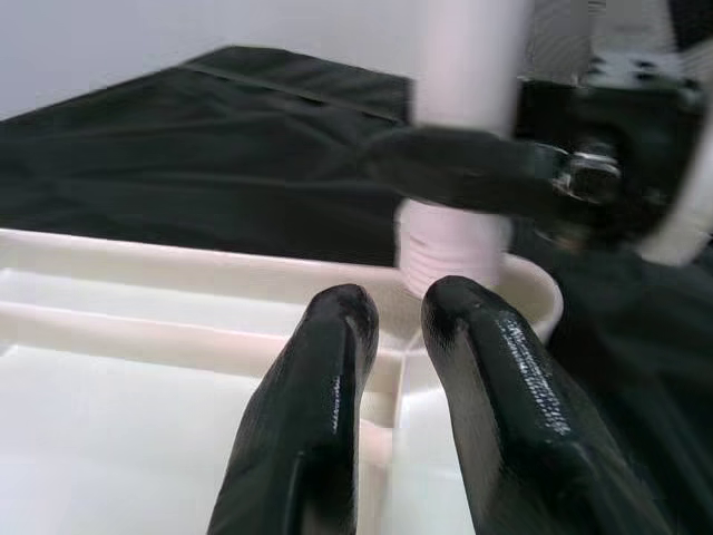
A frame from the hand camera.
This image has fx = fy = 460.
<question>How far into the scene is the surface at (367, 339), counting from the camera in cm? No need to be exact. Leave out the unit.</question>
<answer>8</answer>
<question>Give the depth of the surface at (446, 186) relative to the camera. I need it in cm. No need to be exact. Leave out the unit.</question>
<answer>13</answer>
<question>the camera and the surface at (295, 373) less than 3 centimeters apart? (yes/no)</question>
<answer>no</answer>
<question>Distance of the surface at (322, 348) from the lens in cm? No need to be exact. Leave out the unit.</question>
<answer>7</answer>
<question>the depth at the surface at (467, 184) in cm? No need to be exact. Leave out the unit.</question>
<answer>13</answer>
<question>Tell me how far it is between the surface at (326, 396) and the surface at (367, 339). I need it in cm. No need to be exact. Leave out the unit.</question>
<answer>2</answer>
